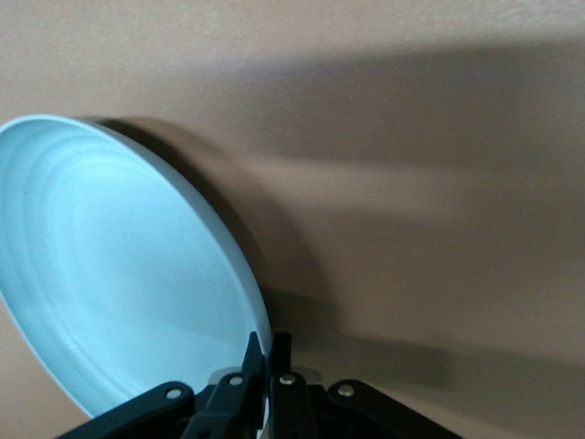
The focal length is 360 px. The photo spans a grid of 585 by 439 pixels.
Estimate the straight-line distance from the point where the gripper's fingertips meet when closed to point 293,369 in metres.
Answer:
0.016

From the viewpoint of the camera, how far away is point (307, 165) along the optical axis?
127mm

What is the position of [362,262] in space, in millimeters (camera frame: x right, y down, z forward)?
(25, 16, 131)

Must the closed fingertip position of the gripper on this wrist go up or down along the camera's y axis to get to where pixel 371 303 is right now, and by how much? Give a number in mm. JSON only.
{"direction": "up", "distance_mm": 28}

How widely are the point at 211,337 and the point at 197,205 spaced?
7.9 cm

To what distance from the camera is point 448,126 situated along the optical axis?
0.333 ft

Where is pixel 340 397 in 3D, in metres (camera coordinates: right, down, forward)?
(0.014, 0.053, 0.105)

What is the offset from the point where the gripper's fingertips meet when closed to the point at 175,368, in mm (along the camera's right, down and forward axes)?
(-57, 24, 37)

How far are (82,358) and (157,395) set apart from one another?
14.7 cm

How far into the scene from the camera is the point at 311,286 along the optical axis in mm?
147

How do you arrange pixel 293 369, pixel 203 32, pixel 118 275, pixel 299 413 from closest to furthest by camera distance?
pixel 299 413 → pixel 203 32 → pixel 293 369 → pixel 118 275

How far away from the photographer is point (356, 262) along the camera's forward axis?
0.133 meters

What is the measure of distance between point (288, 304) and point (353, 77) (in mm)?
97

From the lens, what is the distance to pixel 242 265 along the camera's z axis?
141 millimetres

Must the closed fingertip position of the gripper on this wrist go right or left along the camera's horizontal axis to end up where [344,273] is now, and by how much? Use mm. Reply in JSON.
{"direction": "right", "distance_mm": 30}

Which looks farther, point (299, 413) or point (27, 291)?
point (27, 291)

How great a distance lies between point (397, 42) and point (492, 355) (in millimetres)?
107

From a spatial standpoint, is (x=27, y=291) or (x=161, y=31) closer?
(x=161, y=31)

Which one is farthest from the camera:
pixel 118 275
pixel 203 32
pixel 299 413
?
pixel 118 275

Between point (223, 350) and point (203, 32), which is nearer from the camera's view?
point (203, 32)

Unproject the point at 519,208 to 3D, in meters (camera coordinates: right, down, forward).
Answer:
(0.065, -0.003, 0.101)

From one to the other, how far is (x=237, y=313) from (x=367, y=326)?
0.201 feet

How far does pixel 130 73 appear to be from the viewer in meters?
0.148

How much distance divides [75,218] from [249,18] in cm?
14.1

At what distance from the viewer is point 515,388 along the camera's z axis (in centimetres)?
12.3

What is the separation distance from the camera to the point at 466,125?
0.099 meters

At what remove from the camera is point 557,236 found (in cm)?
10.0
